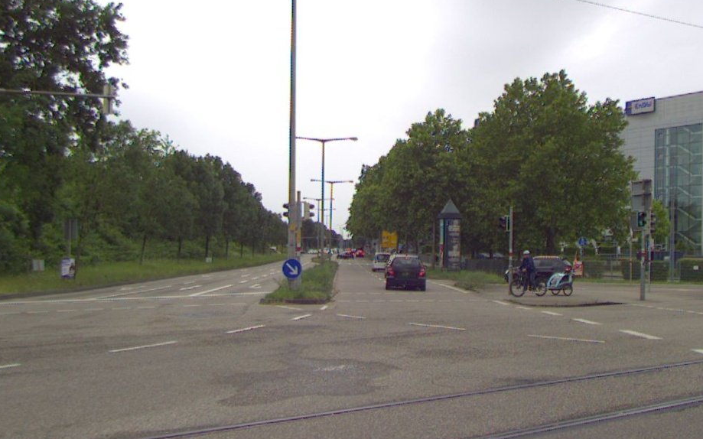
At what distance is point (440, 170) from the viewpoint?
58.7 meters

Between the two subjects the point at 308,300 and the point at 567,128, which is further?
the point at 567,128

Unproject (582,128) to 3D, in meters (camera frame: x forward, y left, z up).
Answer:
(57.79, -17.60, 6.62)

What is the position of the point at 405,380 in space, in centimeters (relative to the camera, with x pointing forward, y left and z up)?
(797, -57, -165)

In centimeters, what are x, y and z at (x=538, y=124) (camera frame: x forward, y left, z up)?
(6054, -1490, 726)

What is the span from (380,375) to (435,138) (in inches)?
2101

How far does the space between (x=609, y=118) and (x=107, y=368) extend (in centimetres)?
5653

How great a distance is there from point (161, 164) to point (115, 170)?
12.7m

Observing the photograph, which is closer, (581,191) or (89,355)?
(89,355)

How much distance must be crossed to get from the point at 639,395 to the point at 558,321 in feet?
22.4

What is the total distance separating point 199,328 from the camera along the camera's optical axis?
12750 millimetres

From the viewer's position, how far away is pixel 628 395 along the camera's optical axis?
7291mm

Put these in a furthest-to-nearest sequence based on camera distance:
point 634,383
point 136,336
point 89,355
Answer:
point 136,336 → point 89,355 → point 634,383

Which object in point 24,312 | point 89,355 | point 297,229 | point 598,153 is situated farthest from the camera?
point 598,153

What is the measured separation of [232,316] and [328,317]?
1.92 metres

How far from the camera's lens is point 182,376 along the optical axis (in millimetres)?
8149

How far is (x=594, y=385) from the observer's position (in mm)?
7734

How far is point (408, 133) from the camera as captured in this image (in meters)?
60.5

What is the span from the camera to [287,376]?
812cm

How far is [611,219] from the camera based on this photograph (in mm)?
58869

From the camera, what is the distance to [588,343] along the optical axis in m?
11.0

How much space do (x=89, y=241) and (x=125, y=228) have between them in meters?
21.7

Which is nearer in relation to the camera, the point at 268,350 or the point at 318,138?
the point at 268,350
